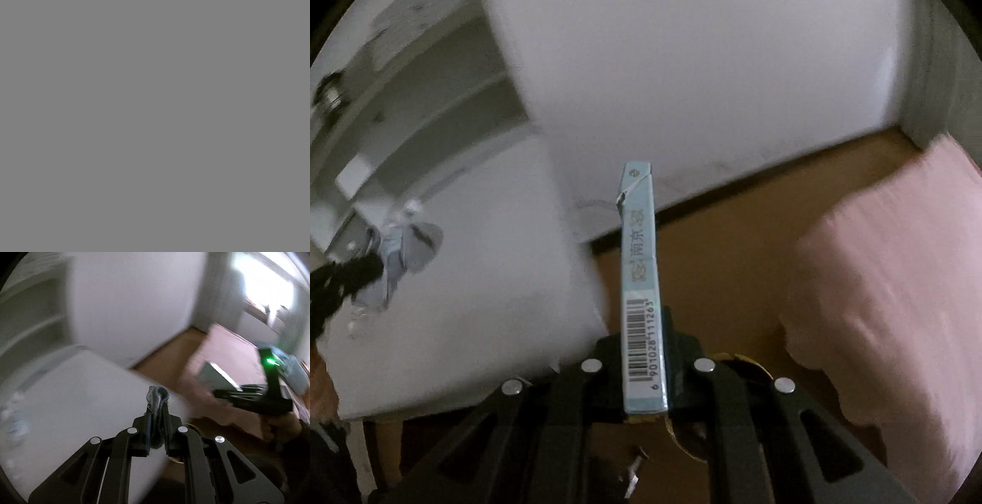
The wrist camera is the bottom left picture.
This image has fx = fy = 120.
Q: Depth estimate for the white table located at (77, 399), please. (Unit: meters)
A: Looks like 0.210m.
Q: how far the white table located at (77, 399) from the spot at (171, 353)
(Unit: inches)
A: My estimate is 56.6in.
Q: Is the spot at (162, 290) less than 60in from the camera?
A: Yes
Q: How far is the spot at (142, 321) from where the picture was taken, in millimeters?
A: It's roughly 952mm from the lens.
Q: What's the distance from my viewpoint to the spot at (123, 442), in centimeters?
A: About 6.2cm from the camera.
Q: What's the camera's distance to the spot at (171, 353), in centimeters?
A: About 154.8cm.
